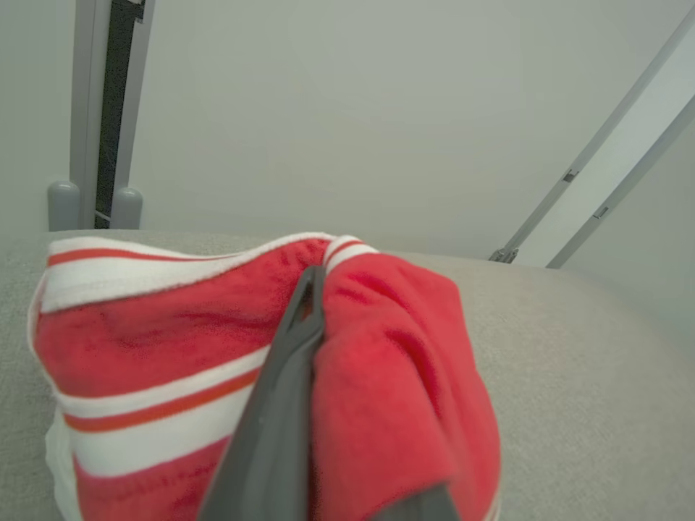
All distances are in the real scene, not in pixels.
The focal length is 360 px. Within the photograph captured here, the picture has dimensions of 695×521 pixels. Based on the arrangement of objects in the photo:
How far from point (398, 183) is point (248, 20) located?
44.1 centimetres

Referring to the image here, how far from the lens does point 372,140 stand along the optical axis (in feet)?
2.220

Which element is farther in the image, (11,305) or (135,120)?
(135,120)

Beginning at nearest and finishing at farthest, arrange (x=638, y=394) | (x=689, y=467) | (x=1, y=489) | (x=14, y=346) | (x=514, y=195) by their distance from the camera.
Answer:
(x=1, y=489), (x=14, y=346), (x=689, y=467), (x=638, y=394), (x=514, y=195)

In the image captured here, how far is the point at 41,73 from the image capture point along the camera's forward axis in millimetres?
384

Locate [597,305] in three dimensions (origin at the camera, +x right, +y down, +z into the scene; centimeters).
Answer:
(43.4, 7.9, 62.5)

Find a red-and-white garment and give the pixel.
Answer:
(161,341)

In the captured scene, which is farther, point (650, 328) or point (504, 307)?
point (650, 328)

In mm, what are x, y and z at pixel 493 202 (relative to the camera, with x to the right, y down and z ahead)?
(414, -165, 1025)

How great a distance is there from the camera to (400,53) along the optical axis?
1.908 feet

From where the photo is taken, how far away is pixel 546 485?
0.246 m

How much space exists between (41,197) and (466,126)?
77.6 cm

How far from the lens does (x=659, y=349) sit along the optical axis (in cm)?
58.2

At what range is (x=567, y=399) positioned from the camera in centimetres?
34.4

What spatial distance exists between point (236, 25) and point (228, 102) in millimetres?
102

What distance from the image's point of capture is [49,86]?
1.300 ft

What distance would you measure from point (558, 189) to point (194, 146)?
1.002 metres

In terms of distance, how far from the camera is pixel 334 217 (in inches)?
30.50
